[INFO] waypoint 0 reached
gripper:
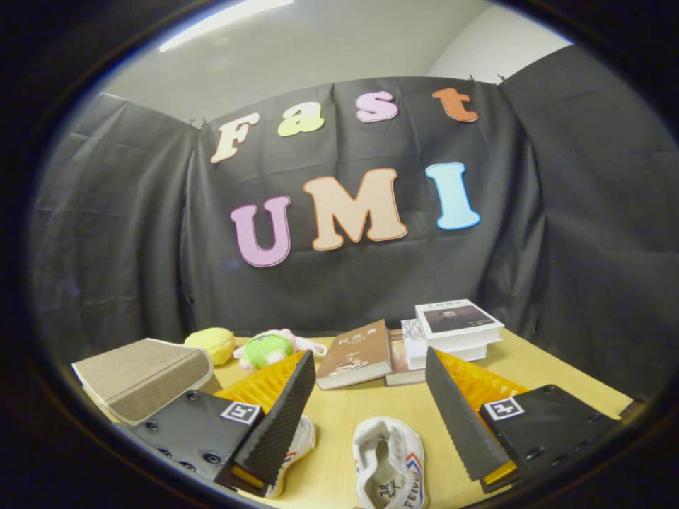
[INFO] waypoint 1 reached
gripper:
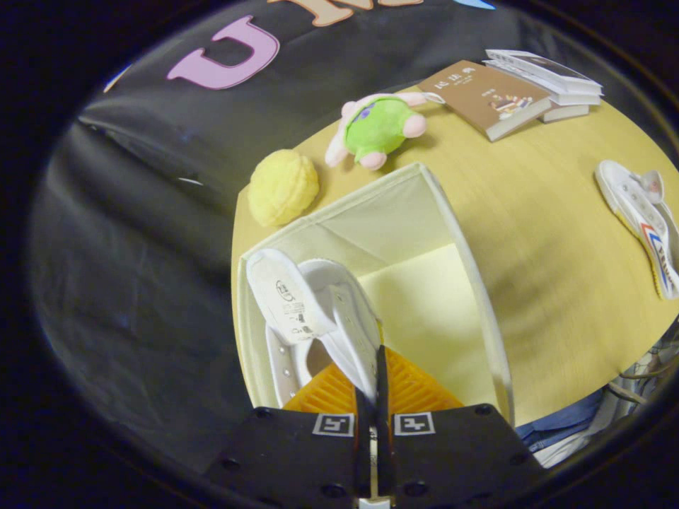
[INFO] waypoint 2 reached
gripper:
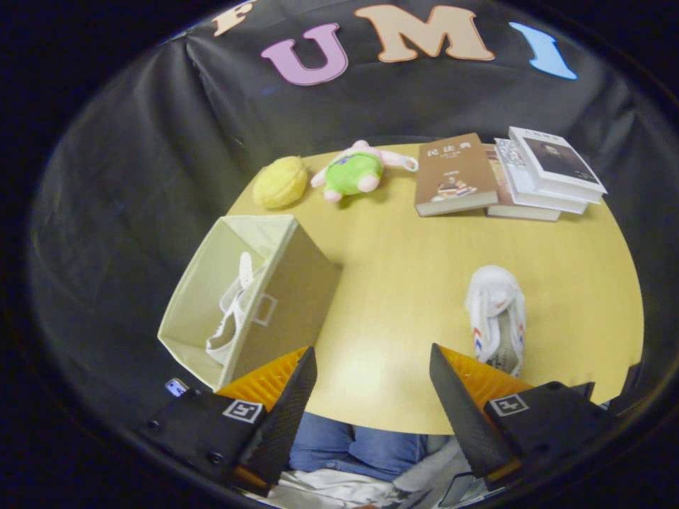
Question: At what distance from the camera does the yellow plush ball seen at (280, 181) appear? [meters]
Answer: 0.567 metres

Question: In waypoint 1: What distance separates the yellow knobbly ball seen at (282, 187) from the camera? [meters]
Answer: 0.405 metres

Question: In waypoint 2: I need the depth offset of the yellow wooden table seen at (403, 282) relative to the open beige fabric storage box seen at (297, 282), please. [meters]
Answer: 0.049 metres

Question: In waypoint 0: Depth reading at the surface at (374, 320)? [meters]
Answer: 0.877 metres

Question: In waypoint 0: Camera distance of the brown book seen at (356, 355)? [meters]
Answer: 0.483 metres

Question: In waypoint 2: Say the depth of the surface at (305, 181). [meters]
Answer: 0.612 metres

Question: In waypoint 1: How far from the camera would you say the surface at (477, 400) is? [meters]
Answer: 0.168 metres

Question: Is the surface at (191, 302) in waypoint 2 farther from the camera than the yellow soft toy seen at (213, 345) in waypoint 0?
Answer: No

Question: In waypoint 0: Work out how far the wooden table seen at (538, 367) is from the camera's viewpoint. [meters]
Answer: 0.310 metres

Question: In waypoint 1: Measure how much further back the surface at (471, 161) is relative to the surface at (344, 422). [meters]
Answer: 0.228 metres

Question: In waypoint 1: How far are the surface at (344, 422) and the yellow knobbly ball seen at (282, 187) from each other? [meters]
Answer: 0.415 metres

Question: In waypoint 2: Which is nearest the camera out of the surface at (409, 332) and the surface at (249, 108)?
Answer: The surface at (409, 332)

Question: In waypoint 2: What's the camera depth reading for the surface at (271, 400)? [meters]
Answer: 0.081 metres

